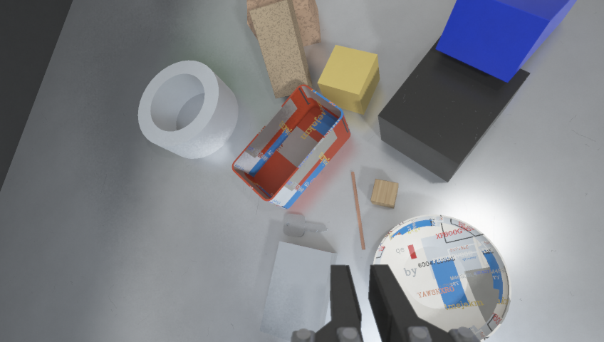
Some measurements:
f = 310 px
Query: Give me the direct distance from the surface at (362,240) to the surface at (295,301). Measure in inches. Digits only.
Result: 3.5
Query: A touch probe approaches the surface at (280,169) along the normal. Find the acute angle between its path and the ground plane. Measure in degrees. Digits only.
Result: 90
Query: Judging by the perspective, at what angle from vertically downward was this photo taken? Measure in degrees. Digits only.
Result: 23
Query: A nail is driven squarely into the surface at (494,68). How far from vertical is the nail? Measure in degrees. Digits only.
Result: 60
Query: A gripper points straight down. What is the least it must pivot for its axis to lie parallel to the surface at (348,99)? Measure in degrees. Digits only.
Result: 0
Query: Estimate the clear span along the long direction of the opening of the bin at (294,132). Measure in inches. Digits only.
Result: 4.5
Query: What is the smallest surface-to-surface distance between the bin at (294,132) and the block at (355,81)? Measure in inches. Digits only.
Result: 0.4
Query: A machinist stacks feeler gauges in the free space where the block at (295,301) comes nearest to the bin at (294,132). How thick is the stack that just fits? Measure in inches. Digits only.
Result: 1.4
